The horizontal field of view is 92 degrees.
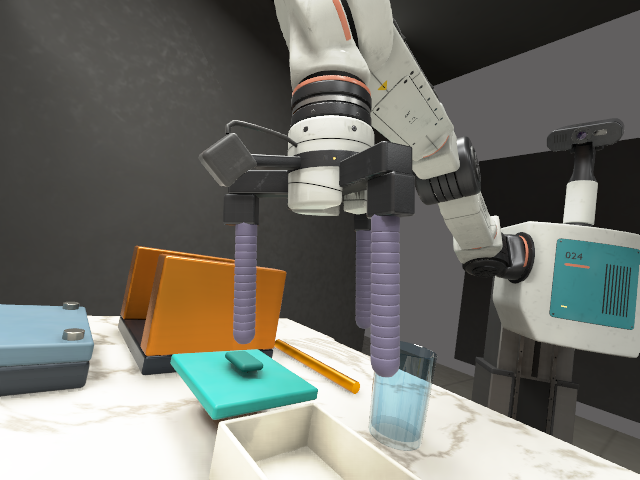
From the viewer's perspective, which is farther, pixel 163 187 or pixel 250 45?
pixel 250 45

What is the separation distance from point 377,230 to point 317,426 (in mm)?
221

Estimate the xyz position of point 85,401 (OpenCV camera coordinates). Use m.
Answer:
(-0.247, 0.170, 0.327)

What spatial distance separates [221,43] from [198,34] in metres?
0.158

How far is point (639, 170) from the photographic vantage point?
11.700 feet

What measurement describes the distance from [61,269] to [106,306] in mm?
305

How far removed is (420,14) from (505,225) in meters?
3.320

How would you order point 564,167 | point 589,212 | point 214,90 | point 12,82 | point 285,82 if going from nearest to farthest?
1. point 589,212
2. point 12,82
3. point 214,90
4. point 285,82
5. point 564,167

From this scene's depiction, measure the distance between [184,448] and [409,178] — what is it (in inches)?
11.74

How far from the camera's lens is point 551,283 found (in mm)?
762

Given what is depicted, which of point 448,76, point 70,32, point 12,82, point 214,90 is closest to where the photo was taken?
point 12,82

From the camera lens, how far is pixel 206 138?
213.5 centimetres

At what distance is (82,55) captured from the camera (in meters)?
1.693

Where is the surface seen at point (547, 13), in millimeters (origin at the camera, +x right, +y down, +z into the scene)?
(1566, -1559, 2137)

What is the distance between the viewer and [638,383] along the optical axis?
10.791 ft

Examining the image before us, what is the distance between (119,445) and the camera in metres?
0.268

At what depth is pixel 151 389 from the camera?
375 millimetres

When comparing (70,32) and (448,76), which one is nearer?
(70,32)

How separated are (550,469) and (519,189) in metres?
5.007

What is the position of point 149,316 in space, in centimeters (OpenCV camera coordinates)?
(-23.4, 10.5, 42.6)

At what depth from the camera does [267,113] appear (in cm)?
242.5

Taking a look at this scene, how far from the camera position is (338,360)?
614mm

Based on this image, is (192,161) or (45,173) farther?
(192,161)
